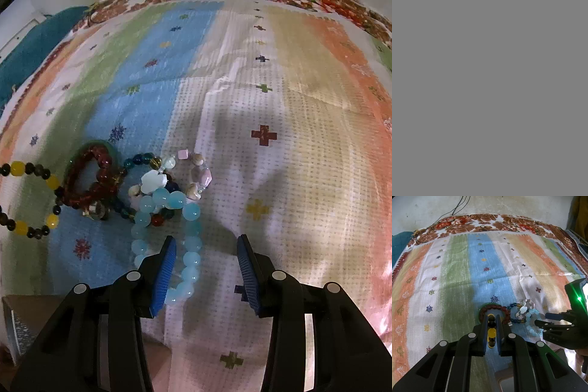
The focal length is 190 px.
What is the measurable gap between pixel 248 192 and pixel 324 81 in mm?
171

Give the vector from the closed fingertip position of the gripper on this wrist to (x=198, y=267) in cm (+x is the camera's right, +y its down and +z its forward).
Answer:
(-0.9, 1.1, -0.8)

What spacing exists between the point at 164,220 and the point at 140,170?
4.9 centimetres

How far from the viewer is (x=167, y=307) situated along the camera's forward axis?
11.7 centimetres

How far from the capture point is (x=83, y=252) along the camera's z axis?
14.1cm

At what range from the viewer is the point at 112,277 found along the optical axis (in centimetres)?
13.0

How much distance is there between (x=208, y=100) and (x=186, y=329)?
7.56 inches

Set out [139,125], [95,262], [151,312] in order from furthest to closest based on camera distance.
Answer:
1. [139,125]
2. [95,262]
3. [151,312]

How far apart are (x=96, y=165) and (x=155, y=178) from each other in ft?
0.261

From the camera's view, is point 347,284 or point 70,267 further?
point 70,267

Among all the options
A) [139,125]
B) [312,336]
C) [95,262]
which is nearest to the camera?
[312,336]

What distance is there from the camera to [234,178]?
0.133 m

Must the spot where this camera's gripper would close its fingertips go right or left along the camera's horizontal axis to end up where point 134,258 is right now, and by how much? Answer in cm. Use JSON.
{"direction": "left", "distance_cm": 5.8}

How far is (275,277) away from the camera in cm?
7.1

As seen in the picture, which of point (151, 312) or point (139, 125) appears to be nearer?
point (151, 312)

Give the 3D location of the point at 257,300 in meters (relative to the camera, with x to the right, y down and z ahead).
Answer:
(0.025, 0.043, 0.065)

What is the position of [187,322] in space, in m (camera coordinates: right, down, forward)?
(-0.008, 0.091, 0.111)

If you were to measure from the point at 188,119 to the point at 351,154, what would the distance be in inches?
5.97

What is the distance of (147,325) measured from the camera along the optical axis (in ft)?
0.382

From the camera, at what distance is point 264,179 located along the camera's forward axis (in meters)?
0.128

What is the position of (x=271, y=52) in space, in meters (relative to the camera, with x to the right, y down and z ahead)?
(0.093, -0.185, 0.169)

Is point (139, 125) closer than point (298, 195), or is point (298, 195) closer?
point (298, 195)

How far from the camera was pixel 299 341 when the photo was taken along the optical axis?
0.124 ft

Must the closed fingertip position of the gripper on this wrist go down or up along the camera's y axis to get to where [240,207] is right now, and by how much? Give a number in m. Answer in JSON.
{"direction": "up", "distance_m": 0.029}

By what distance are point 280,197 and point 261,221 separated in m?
0.022

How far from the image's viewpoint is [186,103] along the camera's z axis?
16.0 cm

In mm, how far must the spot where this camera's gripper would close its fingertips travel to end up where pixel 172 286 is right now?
39
